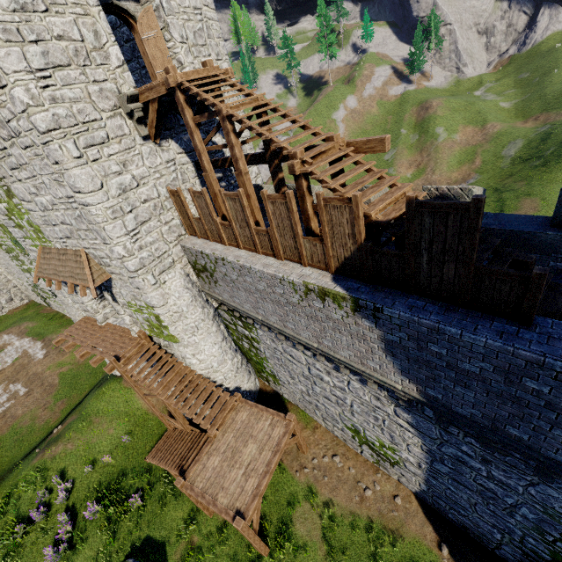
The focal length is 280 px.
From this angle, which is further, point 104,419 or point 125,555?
point 104,419

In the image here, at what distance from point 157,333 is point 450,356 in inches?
481

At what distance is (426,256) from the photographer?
541 centimetres

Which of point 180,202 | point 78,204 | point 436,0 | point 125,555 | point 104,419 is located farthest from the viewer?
point 436,0

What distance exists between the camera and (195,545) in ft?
39.2

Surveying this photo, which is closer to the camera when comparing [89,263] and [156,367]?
[89,263]

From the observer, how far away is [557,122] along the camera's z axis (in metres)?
42.8

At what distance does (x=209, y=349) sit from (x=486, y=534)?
12.1 m

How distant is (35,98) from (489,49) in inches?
3531

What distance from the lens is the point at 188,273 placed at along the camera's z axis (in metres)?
12.8

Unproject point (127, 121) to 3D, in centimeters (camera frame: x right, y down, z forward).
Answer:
(-548, -566, 1002)

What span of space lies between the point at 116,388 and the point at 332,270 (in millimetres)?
18361

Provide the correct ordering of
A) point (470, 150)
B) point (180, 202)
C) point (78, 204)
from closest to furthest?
point (78, 204) → point (180, 202) → point (470, 150)

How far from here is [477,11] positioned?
60981 mm

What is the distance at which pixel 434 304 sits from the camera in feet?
18.7

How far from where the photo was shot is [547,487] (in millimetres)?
6323

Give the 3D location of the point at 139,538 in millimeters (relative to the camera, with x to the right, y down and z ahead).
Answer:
(-6373, 11608, 12697)

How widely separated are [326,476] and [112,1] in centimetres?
2065

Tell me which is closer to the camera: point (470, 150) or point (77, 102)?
point (77, 102)

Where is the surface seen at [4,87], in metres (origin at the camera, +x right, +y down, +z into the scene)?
(-7.66, -5.37, 7.82)

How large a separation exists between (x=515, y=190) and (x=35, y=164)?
49714 mm

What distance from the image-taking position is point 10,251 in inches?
1083

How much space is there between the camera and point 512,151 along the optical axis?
43.8 m
